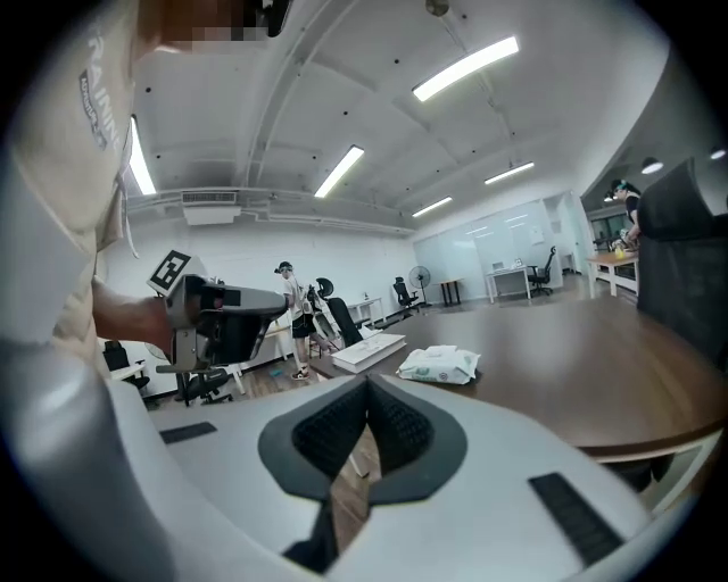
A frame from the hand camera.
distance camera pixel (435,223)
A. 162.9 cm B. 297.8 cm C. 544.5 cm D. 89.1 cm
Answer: C
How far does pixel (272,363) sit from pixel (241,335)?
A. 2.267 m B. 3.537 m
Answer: B
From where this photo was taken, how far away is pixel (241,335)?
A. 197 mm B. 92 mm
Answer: A
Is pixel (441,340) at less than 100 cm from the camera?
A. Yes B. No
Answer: A
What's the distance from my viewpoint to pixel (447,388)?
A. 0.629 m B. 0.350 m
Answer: B
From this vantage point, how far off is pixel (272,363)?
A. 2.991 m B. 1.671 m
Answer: A
